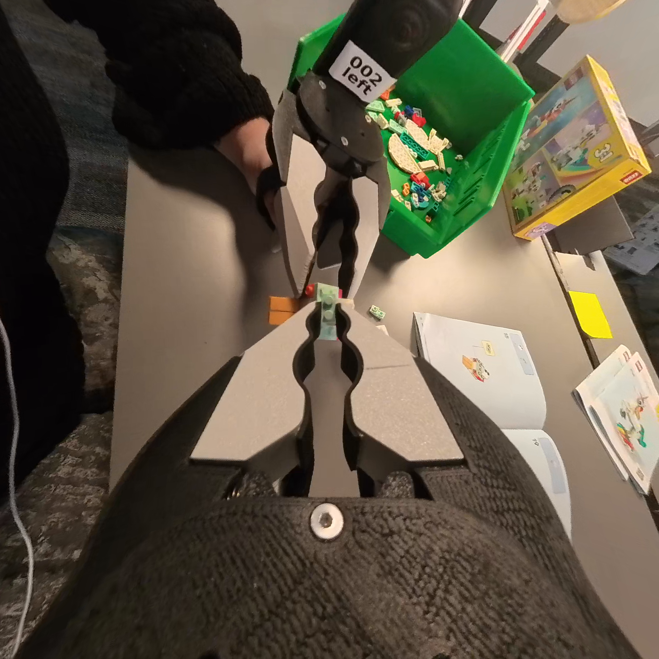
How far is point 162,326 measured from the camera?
0.709 feet

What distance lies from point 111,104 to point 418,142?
126.7 centimetres

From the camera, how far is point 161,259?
0.23m

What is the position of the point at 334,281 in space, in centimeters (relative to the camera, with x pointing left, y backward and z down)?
(-0.5, -28.5, -4.9)

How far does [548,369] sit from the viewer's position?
0.37 m

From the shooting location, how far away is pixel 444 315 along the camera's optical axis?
33.1 cm

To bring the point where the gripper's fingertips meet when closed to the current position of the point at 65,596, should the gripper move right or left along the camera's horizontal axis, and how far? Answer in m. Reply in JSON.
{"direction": "left", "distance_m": 0.043}

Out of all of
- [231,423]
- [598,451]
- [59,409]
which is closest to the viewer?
[231,423]

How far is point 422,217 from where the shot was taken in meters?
0.36

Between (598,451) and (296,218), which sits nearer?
(296,218)

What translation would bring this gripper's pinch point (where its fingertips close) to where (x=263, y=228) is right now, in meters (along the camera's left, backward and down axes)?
(0.066, -0.122, -0.087)

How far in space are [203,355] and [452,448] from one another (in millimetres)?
202

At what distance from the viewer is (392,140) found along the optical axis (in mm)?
376

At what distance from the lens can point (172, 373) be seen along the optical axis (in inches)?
8.22

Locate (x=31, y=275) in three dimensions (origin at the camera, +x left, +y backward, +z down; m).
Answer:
(0.216, -0.200, -0.039)

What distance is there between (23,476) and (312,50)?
43.2 cm

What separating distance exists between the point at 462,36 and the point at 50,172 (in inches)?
19.14

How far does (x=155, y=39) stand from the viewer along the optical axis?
0.728 feet

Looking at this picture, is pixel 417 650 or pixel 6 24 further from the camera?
pixel 6 24

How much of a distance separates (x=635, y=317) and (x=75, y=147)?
339.1cm

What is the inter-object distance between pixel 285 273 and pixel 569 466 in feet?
1.31

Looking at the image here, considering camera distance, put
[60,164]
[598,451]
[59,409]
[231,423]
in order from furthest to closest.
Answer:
[598,451] → [59,409] → [60,164] → [231,423]

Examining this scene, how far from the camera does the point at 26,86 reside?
0.550 feet

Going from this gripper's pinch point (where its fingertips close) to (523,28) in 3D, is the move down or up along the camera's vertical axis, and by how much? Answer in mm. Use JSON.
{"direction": "up", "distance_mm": 444}

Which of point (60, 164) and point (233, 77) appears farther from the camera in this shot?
point (233, 77)

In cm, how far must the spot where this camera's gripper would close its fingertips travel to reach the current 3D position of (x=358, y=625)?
12.7

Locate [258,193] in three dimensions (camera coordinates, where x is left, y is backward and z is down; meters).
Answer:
(0.051, -0.198, -0.097)
